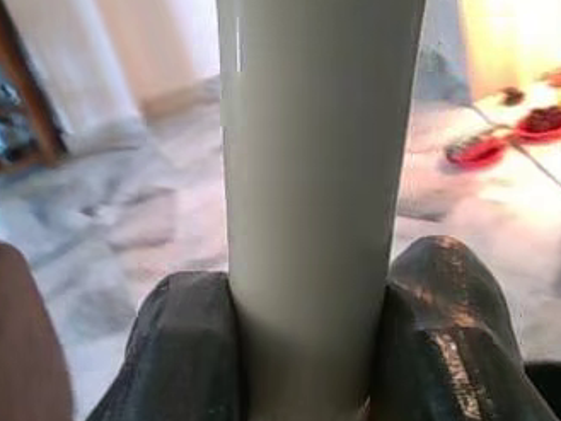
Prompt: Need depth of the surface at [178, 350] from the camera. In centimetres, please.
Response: Around 7.3cm.

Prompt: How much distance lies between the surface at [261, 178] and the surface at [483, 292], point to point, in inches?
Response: Somewhere around 1.5in.

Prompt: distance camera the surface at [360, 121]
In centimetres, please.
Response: Close to 7.3cm.

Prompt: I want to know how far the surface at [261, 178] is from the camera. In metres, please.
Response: 0.077m.

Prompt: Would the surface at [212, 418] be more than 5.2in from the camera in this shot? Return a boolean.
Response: False

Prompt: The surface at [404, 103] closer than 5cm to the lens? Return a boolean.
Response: False

